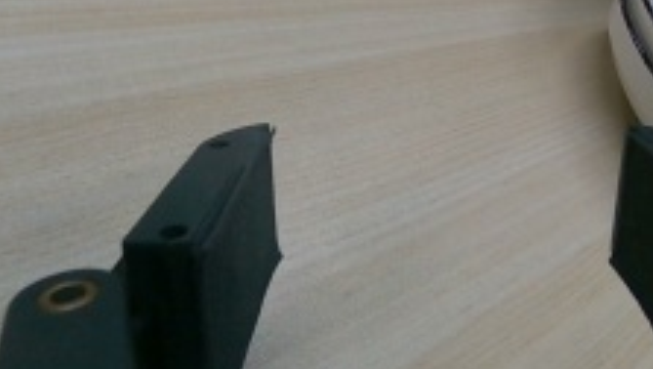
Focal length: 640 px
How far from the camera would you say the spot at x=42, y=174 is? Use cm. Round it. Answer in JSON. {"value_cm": 13}
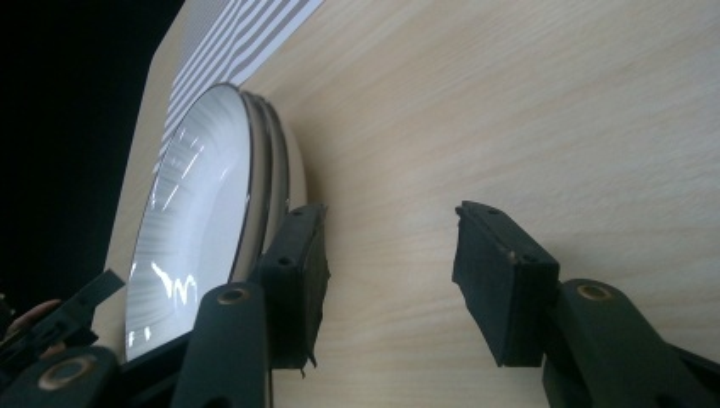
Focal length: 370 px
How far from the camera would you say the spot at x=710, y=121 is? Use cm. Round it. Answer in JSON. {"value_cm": 9}
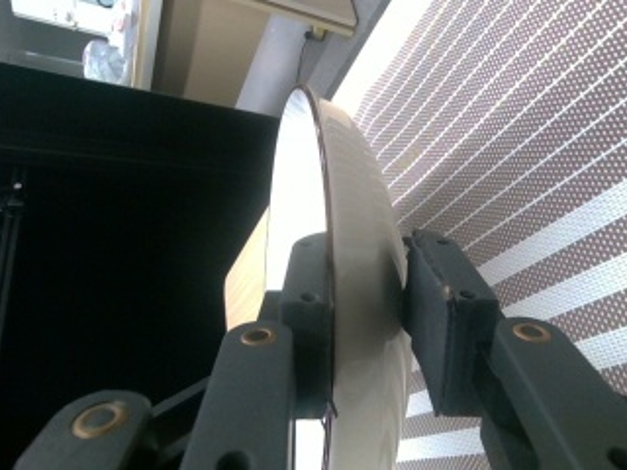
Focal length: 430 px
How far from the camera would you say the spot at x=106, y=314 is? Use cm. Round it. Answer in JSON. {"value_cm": 132}
